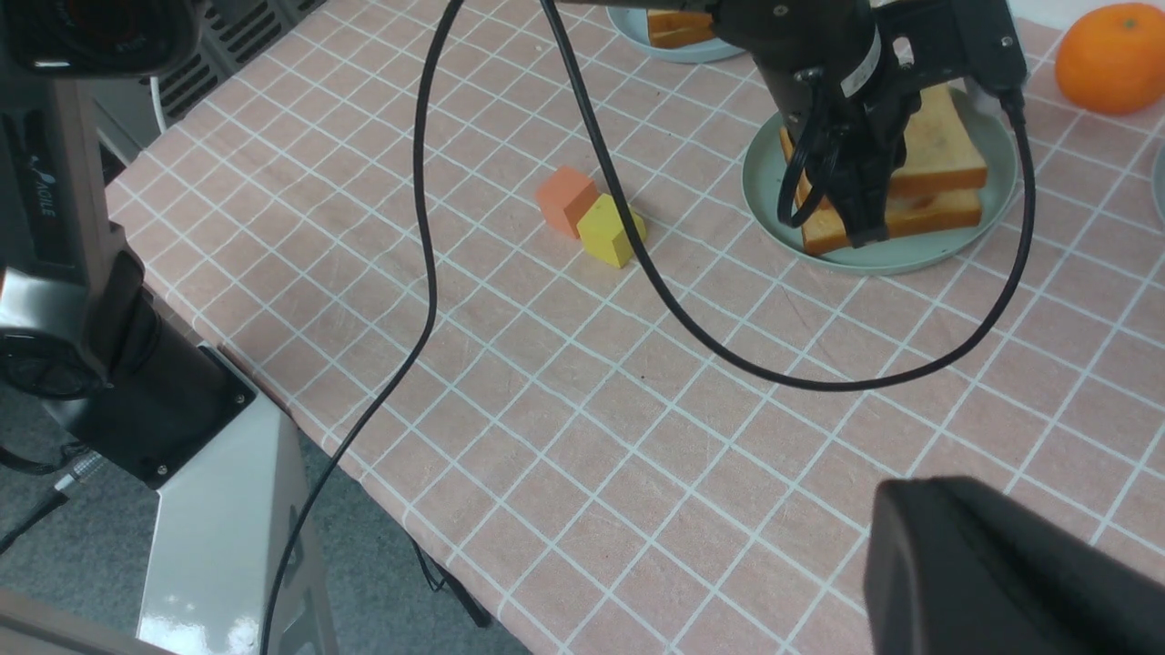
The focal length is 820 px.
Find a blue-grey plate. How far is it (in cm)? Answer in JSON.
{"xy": [685, 53], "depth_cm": 72.3}
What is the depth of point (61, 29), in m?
0.315
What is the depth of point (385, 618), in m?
1.352
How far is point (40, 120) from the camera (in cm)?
38.3
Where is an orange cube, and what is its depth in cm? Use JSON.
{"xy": [568, 192], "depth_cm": 62.0}
